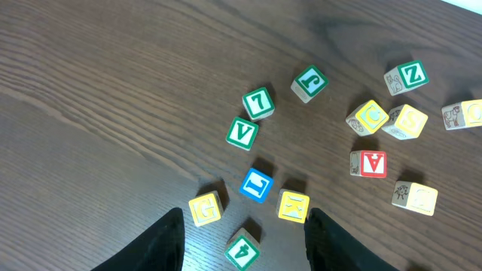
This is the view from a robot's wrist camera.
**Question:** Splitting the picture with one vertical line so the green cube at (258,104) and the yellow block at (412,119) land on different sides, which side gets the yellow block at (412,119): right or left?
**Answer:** right

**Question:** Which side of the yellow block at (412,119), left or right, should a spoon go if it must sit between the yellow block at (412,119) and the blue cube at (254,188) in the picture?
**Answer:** left

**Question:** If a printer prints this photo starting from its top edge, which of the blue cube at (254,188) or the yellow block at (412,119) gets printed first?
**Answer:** the yellow block

